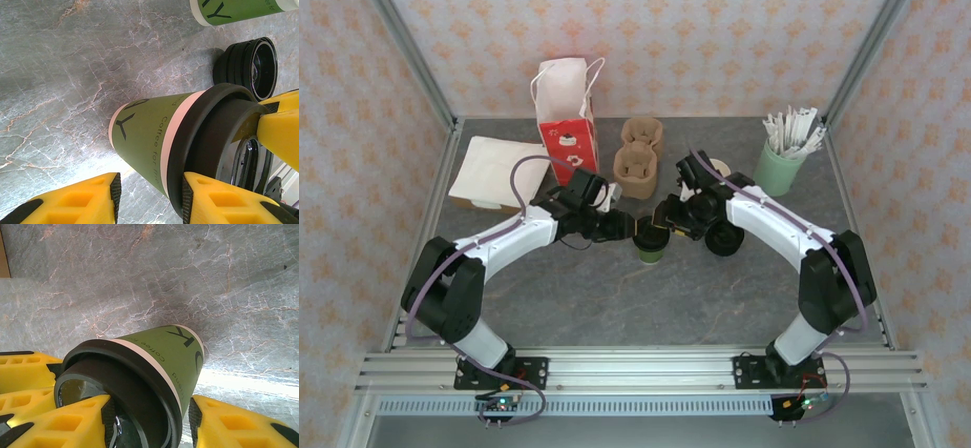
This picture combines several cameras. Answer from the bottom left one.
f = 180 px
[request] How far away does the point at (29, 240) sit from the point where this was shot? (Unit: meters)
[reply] approx. 0.28 m
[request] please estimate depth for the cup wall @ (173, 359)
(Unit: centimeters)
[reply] approx. 12 cm
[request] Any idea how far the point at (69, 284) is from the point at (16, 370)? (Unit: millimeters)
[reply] approx. 158 mm
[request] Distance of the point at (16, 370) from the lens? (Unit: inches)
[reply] approx. 6 in
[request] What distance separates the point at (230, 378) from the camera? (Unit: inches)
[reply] approx. 7 in
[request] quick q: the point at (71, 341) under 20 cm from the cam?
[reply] nope
